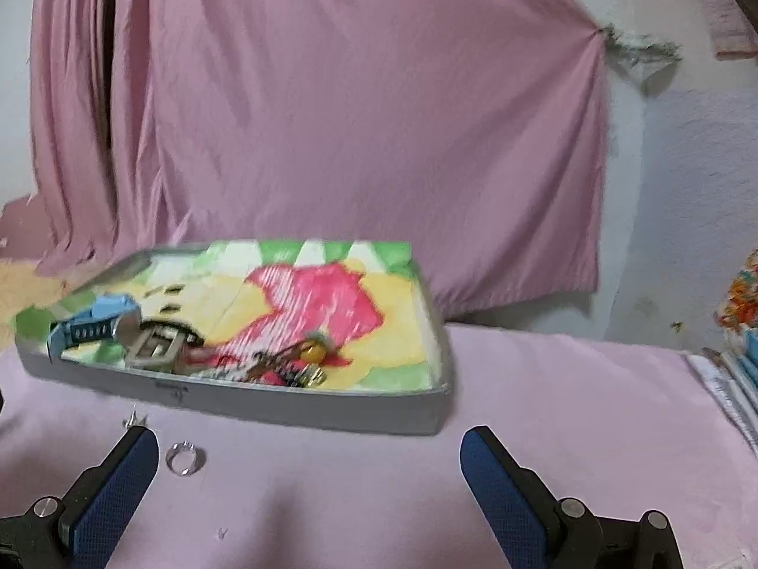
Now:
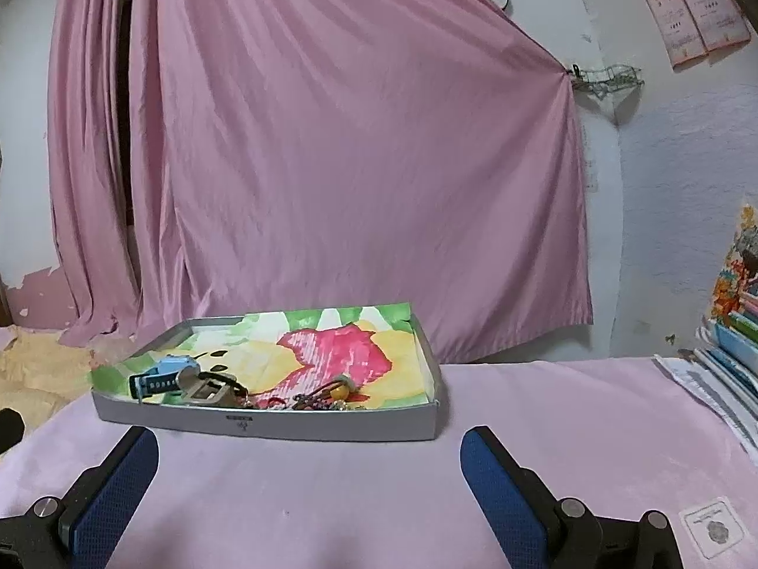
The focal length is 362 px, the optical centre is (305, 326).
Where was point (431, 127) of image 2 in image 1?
[445, 62]
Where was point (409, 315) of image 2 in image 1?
[408, 259]
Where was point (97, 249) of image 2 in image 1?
[75, 174]
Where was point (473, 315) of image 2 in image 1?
[472, 266]
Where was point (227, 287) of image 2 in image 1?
[207, 213]
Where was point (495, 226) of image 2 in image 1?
[504, 174]
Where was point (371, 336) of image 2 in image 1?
[360, 279]
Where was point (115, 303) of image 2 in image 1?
[93, 229]
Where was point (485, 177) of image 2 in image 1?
[499, 122]
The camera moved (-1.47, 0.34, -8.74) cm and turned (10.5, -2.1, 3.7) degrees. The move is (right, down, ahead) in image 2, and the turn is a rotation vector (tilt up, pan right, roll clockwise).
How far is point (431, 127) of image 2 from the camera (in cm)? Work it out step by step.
Same point in image 1: (445, 62)
Lens distortion: too large to triangulate
Depth ≈ 94.2 cm
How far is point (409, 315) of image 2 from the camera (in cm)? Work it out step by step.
Same point in image 1: (408, 259)
Lens distortion: small
Corrected for the turn = (408, 259) rotated by (-10.5, 2.1, -3.7) degrees = (418, 319)
Parallax in x = 418 - 409 = 9 px, too small to triangulate
Depth ≈ 48.5 cm
